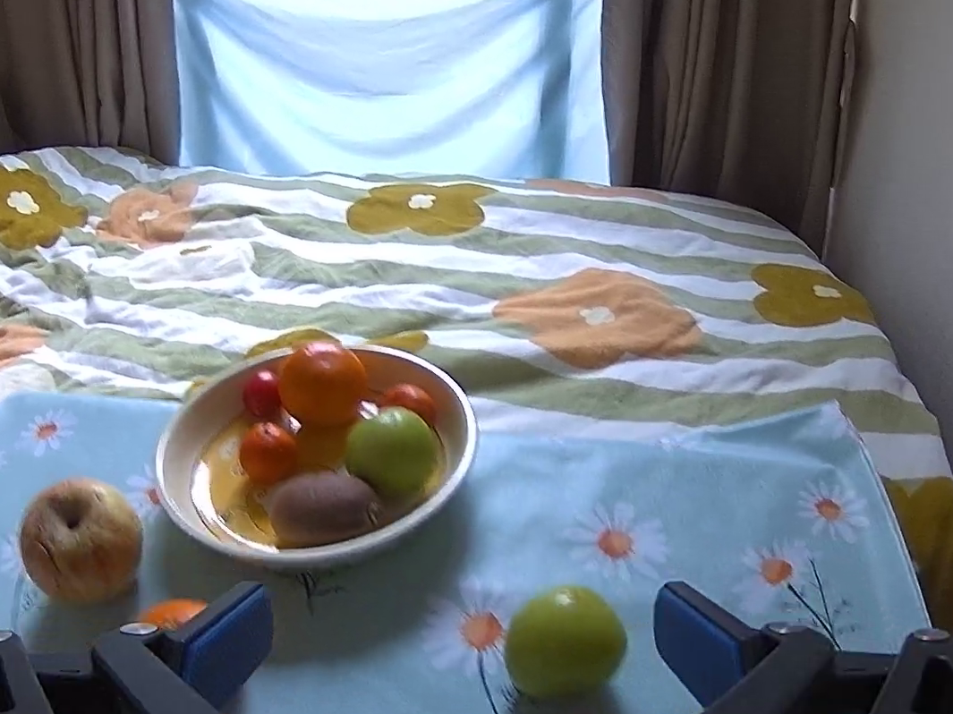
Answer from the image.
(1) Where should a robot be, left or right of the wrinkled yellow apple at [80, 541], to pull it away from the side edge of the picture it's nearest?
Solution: right
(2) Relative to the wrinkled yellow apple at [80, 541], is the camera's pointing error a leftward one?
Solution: no
